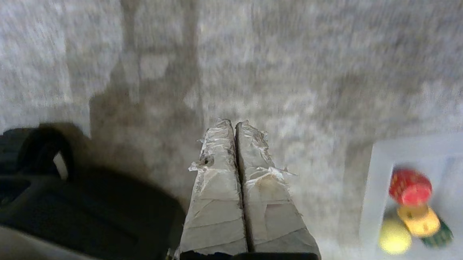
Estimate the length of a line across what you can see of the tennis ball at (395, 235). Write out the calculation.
Actual size ≈ 7.3 cm
Endpoints: (395, 216), (395, 254)
Size in pixels = 254 - 216 = 38 px
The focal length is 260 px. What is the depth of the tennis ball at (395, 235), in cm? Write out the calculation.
Distance = focal length * actual size / size in pixels = 260 * 7.3 / 38 = 49.9 cm
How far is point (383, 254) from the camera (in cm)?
59.7
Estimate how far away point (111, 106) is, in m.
0.442
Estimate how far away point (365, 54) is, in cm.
38.0
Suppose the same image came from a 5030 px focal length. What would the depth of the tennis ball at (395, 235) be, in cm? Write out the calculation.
Distance = focal length * actual size / size in pixels = 5030 * 7.3 / 38 = 966.3 cm
